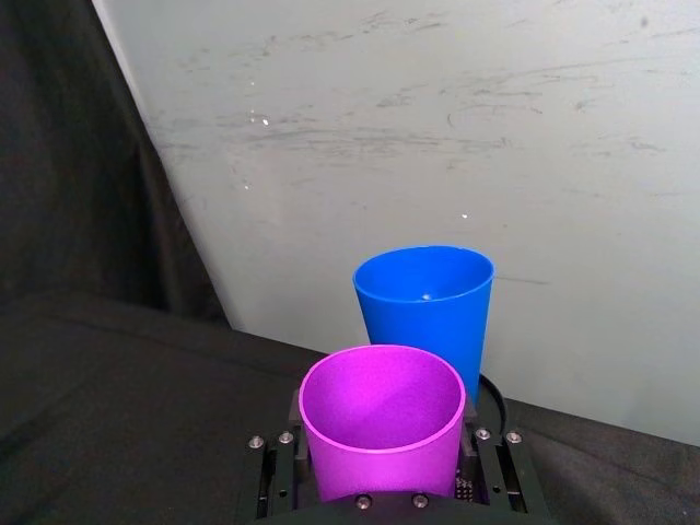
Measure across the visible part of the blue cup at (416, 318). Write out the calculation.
Physical span ≈ 5.8 cm
Edge pixels: (363, 312), (486, 328)
Span in pixels = sqrt((486 - 363)^2 + (328 - 312)^2) = 124 px
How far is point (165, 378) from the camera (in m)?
0.45
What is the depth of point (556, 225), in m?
0.53
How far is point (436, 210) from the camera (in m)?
0.60
